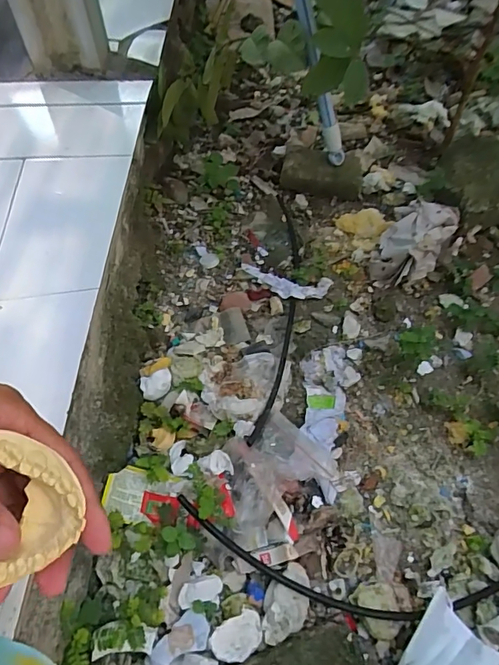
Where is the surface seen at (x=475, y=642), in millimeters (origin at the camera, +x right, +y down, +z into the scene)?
(220, 302, 450)

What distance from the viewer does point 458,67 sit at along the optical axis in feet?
3.89

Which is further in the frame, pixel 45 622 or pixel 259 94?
pixel 259 94

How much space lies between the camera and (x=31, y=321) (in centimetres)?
47.2

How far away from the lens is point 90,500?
21.8 centimetres

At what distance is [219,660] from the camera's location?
16.80 inches

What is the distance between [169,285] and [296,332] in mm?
209

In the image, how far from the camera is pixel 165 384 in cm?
60.7

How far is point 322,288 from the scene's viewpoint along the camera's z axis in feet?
2.44

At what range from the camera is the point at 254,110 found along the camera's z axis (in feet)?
3.40

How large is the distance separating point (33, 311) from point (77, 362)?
0.269 ft

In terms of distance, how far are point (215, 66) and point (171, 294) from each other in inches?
13.44

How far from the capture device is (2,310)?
0.48 meters

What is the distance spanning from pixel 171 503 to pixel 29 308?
0.852 ft

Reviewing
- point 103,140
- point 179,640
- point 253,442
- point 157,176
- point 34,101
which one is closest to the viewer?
point 179,640

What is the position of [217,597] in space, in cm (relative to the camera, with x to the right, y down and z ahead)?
(-3.2, 26.5, 46.1)

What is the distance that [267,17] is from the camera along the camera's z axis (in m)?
1.29

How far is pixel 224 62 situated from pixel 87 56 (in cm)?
21.5

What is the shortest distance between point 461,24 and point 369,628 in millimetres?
1533

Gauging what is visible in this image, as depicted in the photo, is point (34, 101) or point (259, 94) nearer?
point (34, 101)

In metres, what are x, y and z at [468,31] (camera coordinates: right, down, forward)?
(0.616, -0.846, 1.296)

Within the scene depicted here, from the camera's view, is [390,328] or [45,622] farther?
[390,328]

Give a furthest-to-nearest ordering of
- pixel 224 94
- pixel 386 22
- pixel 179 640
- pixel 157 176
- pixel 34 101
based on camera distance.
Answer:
pixel 386 22
pixel 224 94
pixel 157 176
pixel 34 101
pixel 179 640
